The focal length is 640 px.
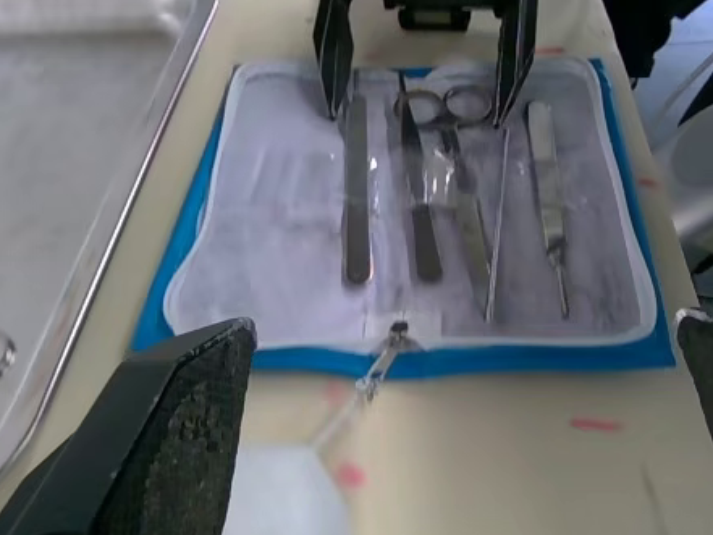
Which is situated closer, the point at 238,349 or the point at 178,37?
the point at 238,349

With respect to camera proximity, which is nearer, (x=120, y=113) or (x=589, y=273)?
(x=589, y=273)

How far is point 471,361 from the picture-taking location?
209mm

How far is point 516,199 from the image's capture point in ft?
0.818

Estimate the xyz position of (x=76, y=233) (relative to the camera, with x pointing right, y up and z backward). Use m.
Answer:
(-0.117, 0.014, -0.277)

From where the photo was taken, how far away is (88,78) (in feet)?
1.132

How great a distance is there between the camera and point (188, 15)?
1.164 ft

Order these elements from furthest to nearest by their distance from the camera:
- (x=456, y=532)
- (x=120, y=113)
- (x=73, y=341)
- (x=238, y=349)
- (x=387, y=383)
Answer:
(x=120, y=113)
(x=73, y=341)
(x=387, y=383)
(x=456, y=532)
(x=238, y=349)

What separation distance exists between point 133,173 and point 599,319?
0.204 m

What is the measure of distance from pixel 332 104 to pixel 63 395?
161 millimetres

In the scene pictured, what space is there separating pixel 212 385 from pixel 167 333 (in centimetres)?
15.0

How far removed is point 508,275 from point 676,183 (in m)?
0.298

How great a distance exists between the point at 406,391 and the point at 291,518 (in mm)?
53

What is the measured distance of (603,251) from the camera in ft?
0.748

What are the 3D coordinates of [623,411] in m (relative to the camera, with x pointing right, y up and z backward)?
(0.085, -0.046, -0.195)

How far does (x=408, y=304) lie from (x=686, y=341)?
5.17 inches

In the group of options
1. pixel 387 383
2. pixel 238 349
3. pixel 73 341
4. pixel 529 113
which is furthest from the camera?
pixel 529 113

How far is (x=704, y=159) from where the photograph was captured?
429 millimetres

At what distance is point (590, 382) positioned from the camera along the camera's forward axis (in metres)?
0.201

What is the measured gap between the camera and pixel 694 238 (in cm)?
44.6

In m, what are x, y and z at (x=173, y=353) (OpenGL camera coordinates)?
(-0.022, -0.011, -0.080)

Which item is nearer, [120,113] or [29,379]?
[29,379]

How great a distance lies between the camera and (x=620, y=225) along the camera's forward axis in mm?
234
